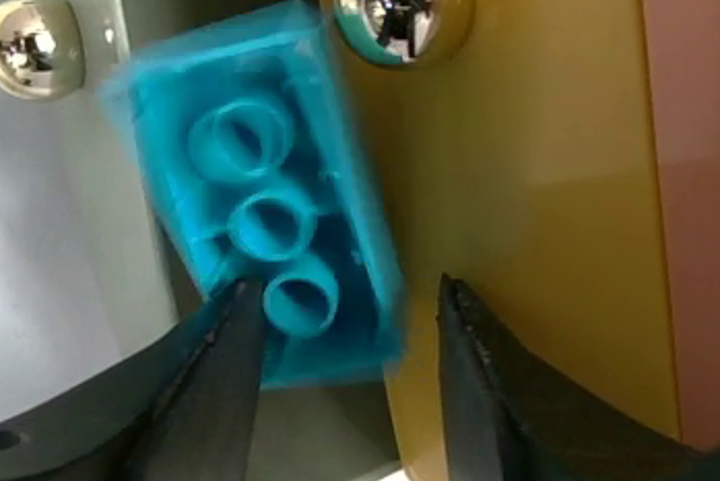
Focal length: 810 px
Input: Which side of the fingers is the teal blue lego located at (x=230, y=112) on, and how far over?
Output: Should be 17 millimetres to the left.
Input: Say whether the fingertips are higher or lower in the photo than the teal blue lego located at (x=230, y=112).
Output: In the photo, the fingertips appear lower than the teal blue lego located at (x=230, y=112).
